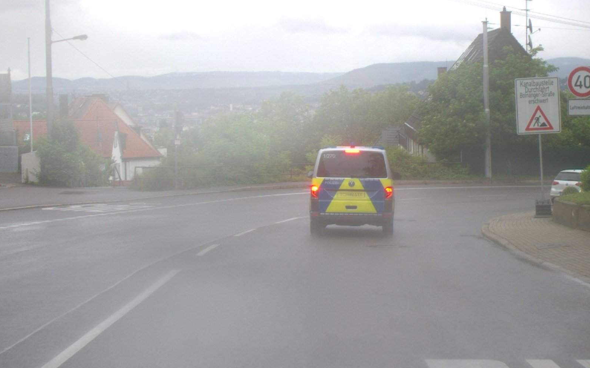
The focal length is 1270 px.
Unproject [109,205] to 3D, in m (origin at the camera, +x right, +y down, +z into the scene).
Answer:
(-5.58, 0.64, 38.33)

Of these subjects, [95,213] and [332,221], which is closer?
[332,221]

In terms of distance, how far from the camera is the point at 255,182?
52.4m

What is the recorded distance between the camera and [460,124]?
6832 centimetres

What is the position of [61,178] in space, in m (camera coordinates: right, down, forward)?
(-10.02, -0.23, 54.80)

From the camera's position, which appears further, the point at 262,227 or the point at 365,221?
the point at 262,227

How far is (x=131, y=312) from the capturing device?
1265cm

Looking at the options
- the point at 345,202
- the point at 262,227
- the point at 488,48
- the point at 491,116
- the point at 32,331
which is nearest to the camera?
the point at 32,331

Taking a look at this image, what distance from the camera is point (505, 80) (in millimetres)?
71438

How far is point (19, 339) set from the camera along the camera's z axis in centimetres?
1084

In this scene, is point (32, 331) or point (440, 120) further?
point (440, 120)

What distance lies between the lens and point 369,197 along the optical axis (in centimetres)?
2686

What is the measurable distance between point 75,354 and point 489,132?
59.8 metres

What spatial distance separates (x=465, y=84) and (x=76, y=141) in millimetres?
25116

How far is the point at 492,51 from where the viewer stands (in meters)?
72.0

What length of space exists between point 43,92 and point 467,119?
74.9 ft

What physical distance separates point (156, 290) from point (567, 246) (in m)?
9.53

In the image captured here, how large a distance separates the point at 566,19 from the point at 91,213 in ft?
50.9

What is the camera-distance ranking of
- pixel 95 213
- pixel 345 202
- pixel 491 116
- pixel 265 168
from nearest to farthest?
1. pixel 345 202
2. pixel 95 213
3. pixel 265 168
4. pixel 491 116

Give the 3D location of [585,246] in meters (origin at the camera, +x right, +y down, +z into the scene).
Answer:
(4.93, 1.06, 21.53)

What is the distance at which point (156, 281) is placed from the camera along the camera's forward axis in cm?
1587

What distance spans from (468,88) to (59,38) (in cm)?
2549

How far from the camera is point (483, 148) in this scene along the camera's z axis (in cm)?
6889
